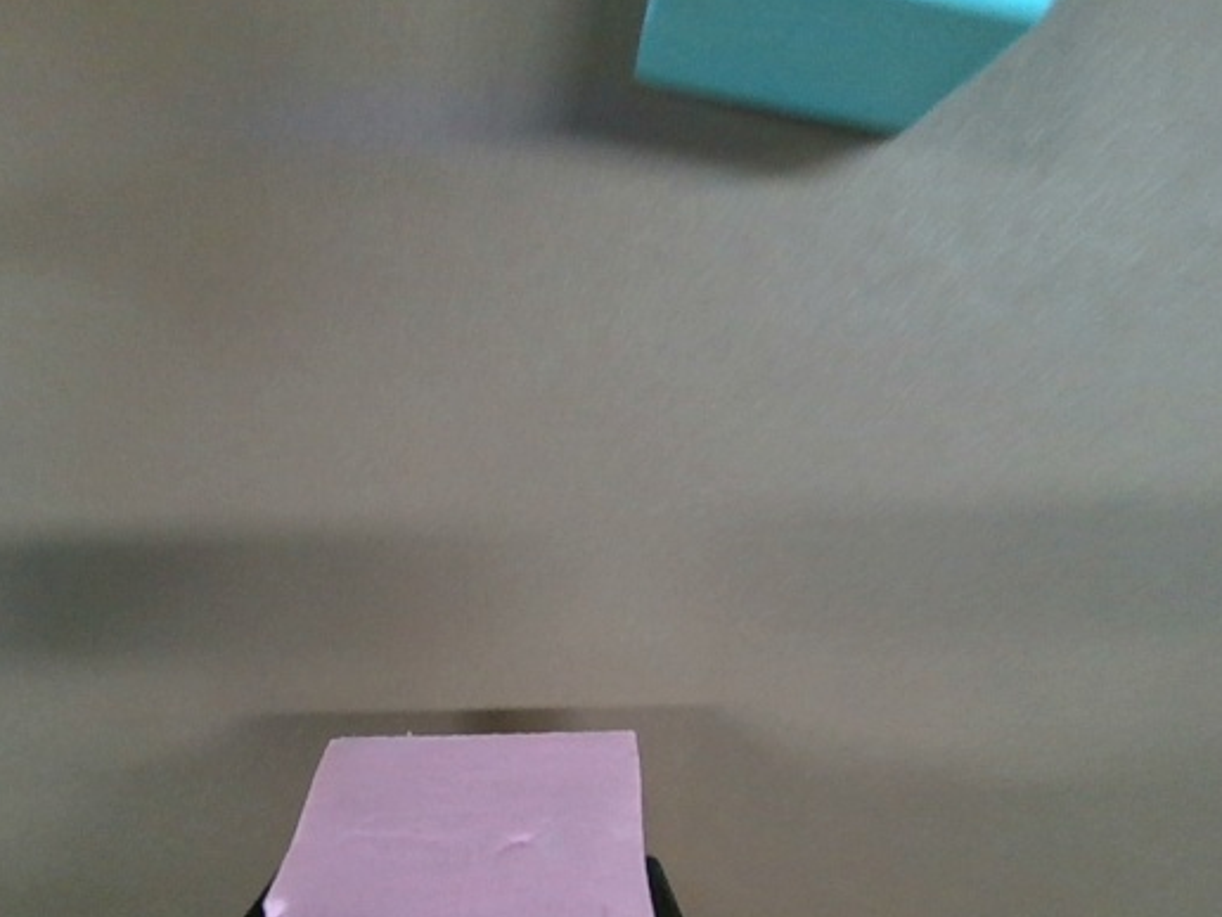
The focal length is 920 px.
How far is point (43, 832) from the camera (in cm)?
23.5
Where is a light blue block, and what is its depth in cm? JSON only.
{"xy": [853, 58], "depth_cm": 15.9}
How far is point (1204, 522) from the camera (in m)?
0.205
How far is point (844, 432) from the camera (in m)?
0.206
